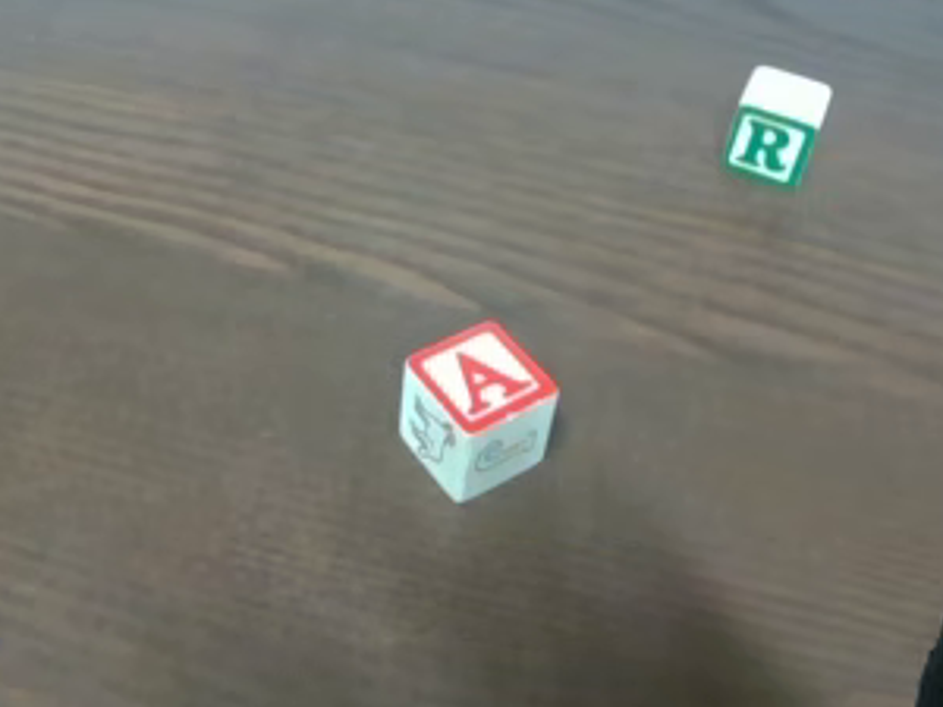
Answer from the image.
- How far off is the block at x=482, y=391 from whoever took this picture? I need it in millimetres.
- around 262 mm
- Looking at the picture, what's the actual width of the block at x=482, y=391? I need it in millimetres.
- around 41 mm
